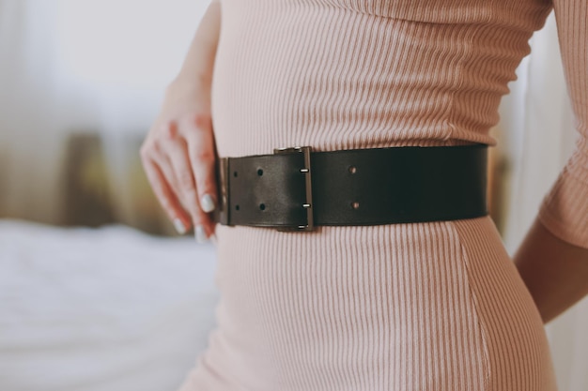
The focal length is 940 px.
Hey, how wide's the black leather belt at x=352, y=187 (millimeters)? -> 62mm.
longest dimension the belt buckle at x=307, y=187
[millimeters] -> 71mm.
How long is the belt loop keeper at x=224, y=191, as best you can tell (millimeters)? -> 63mm.
Estimate the camera's range to the belt buckle at x=307, y=187. [millimeters] -> 797mm.
